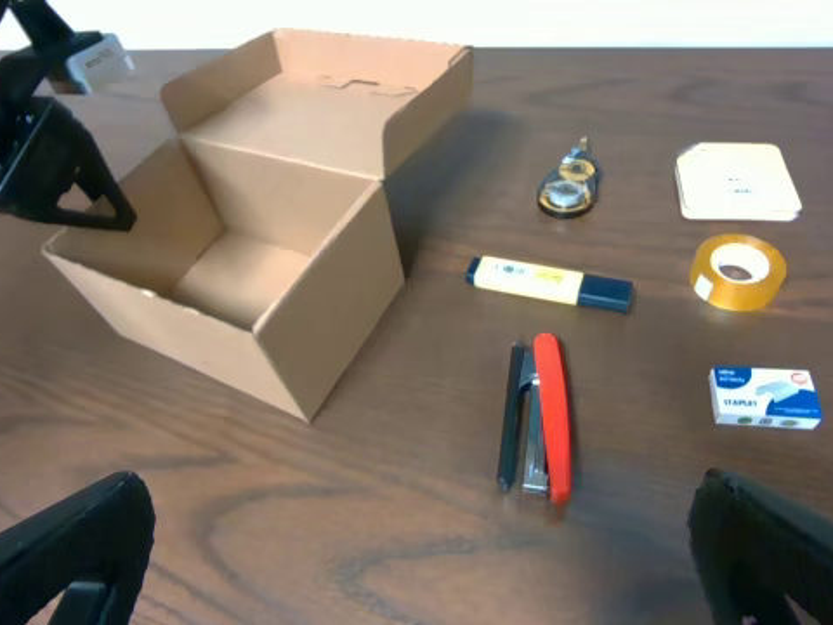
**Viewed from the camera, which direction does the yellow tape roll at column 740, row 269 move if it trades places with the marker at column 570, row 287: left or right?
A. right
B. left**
B

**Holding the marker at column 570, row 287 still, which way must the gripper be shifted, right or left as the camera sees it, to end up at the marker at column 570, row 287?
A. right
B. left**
A

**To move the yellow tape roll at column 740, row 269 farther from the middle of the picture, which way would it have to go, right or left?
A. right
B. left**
A

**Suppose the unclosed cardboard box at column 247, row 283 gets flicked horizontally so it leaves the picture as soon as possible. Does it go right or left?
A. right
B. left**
B

